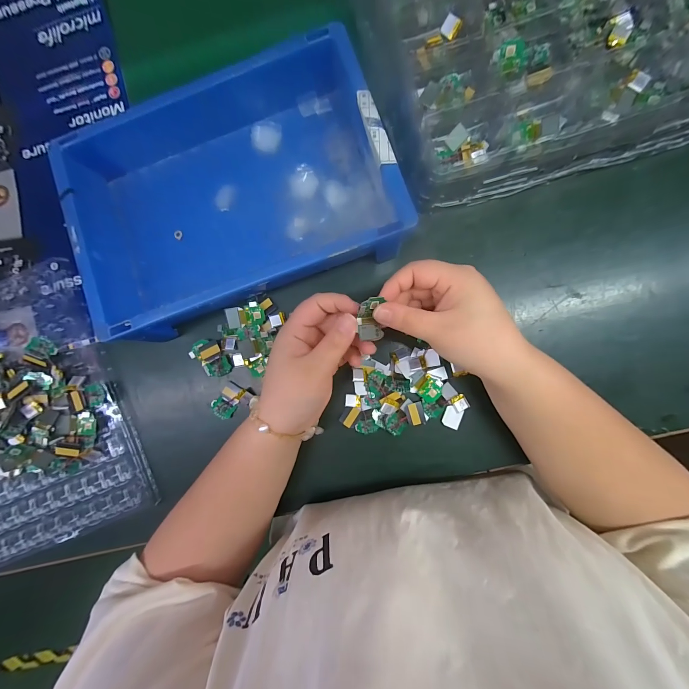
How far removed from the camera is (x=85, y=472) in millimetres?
343

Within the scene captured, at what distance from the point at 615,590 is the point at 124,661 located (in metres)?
0.310

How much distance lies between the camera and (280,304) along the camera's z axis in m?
0.334

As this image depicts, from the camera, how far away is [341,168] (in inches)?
12.80

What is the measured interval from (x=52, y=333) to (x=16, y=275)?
88 millimetres

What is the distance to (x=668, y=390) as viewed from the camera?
1.034ft

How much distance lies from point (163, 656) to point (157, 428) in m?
0.210

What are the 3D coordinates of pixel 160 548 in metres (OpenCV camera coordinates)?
(-0.166, 0.183, 0.278)

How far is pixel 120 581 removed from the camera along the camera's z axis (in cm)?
27.0

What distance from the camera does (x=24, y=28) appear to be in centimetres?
38.5

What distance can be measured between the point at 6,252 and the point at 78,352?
0.160m

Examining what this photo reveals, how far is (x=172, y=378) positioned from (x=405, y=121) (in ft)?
1.161

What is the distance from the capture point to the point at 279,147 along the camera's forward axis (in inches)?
12.94

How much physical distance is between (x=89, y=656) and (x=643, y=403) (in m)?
0.520

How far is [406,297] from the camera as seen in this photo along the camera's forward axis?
0.263 metres

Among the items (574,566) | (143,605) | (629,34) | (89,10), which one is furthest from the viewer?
(89,10)

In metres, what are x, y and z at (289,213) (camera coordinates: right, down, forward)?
(-0.057, -0.136, 0.321)

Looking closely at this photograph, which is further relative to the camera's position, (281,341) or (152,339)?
(152,339)

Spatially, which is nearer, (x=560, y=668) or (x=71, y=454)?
(x=560, y=668)

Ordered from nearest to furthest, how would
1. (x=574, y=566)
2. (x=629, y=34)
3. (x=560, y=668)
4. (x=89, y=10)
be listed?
1. (x=560, y=668)
2. (x=574, y=566)
3. (x=629, y=34)
4. (x=89, y=10)

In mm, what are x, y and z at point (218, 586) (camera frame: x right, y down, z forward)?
(-104, 198, 253)

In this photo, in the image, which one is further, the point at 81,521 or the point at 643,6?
the point at 81,521

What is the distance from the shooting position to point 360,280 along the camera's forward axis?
340mm
